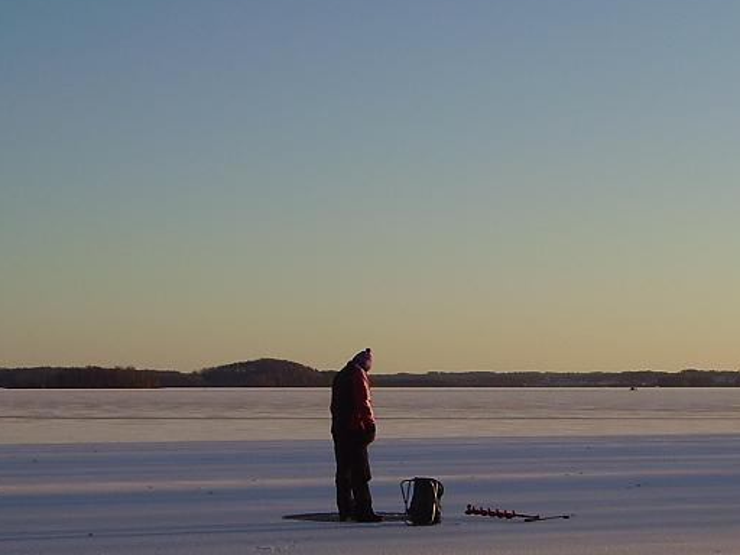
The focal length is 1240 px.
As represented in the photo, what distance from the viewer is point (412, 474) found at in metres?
15.9

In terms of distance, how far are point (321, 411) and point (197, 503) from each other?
29.4 m

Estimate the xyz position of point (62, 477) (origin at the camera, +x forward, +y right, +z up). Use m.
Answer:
(15.33, -3.76, -2.46)

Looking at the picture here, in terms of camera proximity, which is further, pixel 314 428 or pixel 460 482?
pixel 314 428

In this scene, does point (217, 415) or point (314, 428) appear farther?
point (217, 415)

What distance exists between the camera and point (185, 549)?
28.9 ft

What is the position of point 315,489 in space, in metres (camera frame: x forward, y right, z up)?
(14.02, -0.61, -2.40)

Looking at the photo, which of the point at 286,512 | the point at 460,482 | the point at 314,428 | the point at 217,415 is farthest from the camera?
the point at 217,415

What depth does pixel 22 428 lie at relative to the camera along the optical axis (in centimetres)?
2850

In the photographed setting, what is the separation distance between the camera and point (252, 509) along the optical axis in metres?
11.7

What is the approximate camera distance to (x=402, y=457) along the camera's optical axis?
62.8ft

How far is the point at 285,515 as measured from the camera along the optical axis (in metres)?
11.2

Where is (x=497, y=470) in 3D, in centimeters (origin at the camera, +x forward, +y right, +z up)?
(1650, 172, -259)

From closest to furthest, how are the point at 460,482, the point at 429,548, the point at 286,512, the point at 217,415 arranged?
1. the point at 429,548
2. the point at 286,512
3. the point at 460,482
4. the point at 217,415

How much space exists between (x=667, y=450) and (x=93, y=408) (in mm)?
28158

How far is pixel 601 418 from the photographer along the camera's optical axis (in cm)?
3475

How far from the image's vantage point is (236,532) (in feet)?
32.3

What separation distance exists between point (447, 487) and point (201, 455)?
6.43m

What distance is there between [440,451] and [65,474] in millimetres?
6908

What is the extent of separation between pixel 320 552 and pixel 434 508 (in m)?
1.87

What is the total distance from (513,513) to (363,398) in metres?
1.70

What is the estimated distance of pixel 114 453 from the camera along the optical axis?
20.0m

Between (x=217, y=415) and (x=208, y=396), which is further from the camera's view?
(x=208, y=396)
